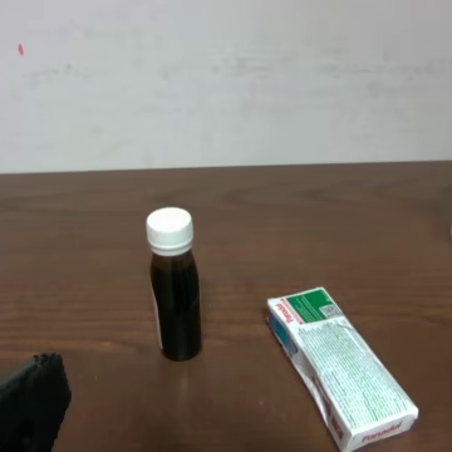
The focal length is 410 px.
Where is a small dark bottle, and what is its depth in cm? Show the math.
Pixel: (168, 224)
Endpoints: (152, 286), (197, 281)
Size in pixels = √((197 − 152)² + (286 − 281)²) = 45 px
Physical size ≈ 3.0 cm
Depth = focal length × physical size ÷ size in pixels = 410 × 3.0 ÷ 45 = 27.3 cm
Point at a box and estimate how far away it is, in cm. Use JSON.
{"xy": [369, 412], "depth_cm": 24.0}
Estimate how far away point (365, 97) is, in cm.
58.3
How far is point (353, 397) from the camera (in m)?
0.25
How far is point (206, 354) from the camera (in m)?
0.31
